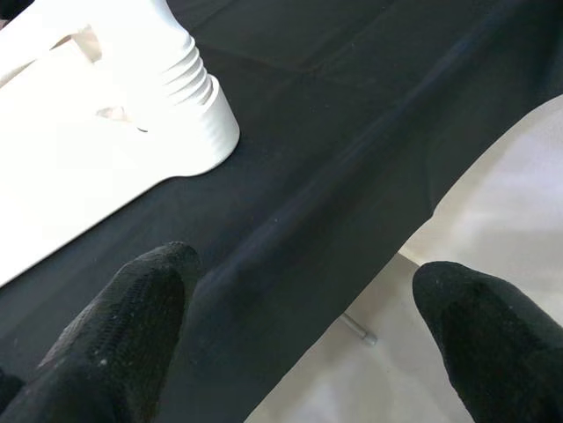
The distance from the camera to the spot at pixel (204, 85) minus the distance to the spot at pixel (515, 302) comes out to 138 mm.
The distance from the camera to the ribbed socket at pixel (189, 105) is 206 mm.
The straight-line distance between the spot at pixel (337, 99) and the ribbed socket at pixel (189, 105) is 115 mm.
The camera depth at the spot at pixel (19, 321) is 213 mm.
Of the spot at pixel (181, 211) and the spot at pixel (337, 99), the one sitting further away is the spot at pixel (337, 99).
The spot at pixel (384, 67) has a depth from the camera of 276 mm.
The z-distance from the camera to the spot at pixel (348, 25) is 327 mm.
